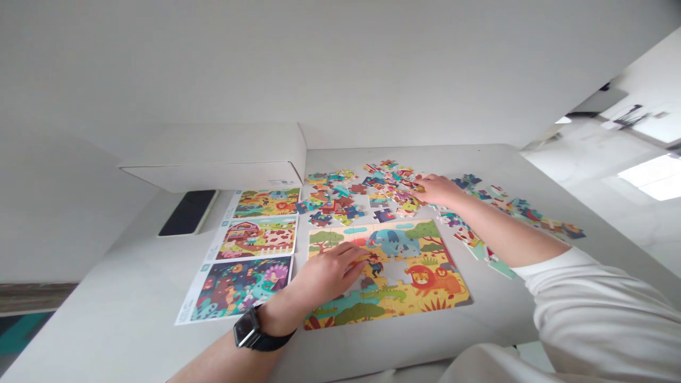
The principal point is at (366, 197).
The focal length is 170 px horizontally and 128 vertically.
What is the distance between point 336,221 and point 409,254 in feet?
0.660

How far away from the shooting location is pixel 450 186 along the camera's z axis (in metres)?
0.397

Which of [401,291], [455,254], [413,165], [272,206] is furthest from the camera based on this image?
[413,165]

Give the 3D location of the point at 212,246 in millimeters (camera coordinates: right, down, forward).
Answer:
(-350, 149, 380)

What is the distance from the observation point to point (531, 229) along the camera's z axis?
29.6 centimetres

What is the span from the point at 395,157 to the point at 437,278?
499mm

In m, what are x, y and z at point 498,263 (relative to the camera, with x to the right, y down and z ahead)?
(0.304, 0.202, 0.383)

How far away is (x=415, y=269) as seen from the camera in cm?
36.1

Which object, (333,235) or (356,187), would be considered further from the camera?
(356,187)

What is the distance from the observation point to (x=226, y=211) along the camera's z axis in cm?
43.5

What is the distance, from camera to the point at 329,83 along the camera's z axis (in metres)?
0.817

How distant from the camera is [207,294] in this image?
0.317 metres

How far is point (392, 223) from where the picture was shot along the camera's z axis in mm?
431

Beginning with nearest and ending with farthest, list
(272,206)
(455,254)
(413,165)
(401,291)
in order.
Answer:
1. (401,291)
2. (455,254)
3. (272,206)
4. (413,165)

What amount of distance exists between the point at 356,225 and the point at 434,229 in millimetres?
198

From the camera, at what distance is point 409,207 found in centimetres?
46.6

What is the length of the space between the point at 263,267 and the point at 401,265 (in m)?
0.293

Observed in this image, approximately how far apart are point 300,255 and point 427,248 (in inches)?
11.49

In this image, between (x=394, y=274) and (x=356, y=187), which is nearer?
(x=394, y=274)

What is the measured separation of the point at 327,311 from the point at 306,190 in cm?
36.9

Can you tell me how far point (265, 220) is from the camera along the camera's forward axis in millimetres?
422

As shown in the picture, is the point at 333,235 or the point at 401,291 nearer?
the point at 401,291

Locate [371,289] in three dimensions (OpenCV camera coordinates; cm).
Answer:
(1.0, 24.4, 33.0)
